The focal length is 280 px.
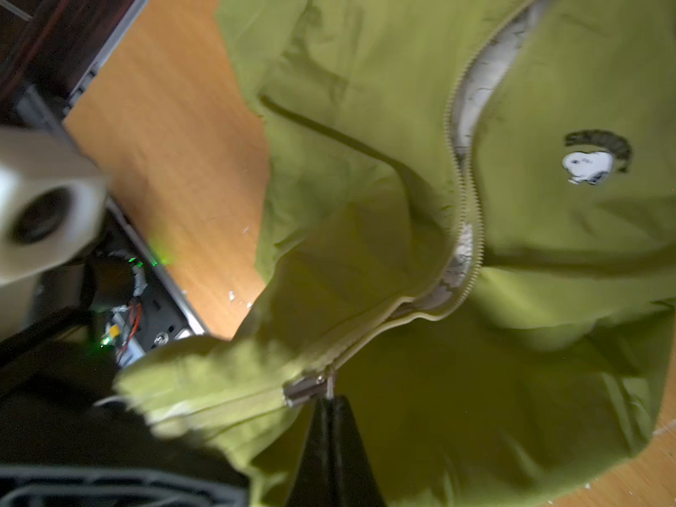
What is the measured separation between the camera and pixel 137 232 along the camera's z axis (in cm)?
37.2

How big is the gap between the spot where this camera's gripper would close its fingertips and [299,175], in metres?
0.235

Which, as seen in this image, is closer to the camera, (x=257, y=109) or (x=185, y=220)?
(x=257, y=109)

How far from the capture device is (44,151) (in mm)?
71

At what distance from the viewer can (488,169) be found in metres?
0.283

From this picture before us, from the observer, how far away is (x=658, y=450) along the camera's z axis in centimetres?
26.1

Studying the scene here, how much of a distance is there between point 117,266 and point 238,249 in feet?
0.491

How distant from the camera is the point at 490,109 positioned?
28.2 centimetres

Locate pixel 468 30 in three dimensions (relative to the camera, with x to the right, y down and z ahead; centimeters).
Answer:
(12.3, -19.7, 26.7)

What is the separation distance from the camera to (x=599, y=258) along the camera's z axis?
0.795 ft

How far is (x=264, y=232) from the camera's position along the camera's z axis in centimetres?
32.5

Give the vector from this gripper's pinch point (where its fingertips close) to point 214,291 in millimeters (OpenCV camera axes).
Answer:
(-150, -5, 253)

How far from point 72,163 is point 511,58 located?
1.158 ft

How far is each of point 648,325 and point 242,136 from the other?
0.431 m

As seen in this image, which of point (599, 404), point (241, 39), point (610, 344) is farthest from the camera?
point (241, 39)

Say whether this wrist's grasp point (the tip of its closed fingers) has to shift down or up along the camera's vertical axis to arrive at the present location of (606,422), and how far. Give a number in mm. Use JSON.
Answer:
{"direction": "down", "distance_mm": 71}

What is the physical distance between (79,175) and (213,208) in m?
0.285

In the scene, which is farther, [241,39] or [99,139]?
[99,139]

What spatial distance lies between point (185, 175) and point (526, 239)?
39.1 cm

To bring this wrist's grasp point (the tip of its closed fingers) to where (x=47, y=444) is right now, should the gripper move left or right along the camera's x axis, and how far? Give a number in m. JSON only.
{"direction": "left", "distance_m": 0.080}

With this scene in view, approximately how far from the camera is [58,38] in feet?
1.273

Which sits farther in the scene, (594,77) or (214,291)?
(214,291)

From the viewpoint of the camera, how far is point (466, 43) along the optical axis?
0.877 feet

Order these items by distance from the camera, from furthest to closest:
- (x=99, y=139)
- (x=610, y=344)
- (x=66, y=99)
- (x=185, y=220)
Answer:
1. (x=66, y=99)
2. (x=99, y=139)
3. (x=185, y=220)
4. (x=610, y=344)

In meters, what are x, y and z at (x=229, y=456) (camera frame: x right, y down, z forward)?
(-0.039, 0.069, 0.101)

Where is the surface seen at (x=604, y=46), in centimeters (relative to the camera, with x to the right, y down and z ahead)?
(21.7, -15.9, 23.5)

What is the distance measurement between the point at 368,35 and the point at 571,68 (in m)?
0.186
